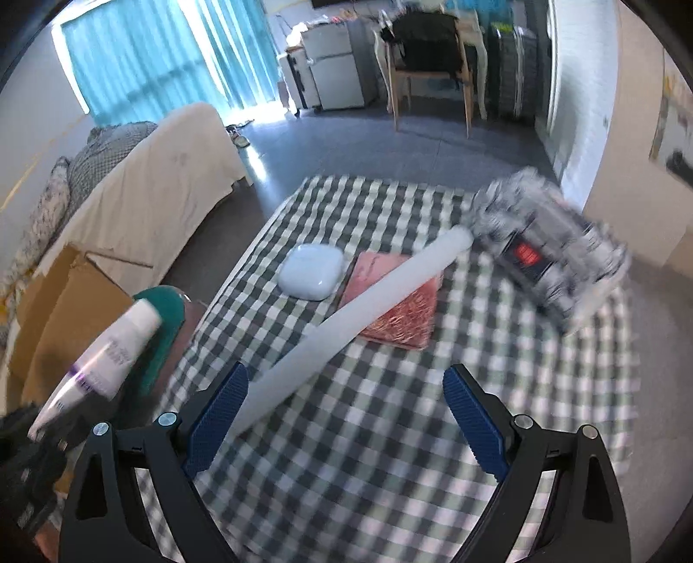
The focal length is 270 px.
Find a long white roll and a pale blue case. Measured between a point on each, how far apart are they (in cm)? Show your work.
Long white roll: pixel (347, 316), depth ≈ 17.3 cm
Pale blue case: pixel (311, 277), depth ≈ 19.8 cm
Difference across the image ≈ 3.8 cm
Depth difference = 19.8 - 17.3 = 2.5 cm
Straight-line distance = √(difference across the image² + depth difference²) = √(3.8² + 2.5²) = 4.5 cm
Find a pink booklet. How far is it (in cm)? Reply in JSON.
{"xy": [403, 312], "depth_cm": 17.5}
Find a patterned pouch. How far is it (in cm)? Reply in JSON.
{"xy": [546, 255], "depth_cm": 14.5}
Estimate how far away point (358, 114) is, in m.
1.713
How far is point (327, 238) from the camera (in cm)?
23.6
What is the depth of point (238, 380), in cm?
9.8
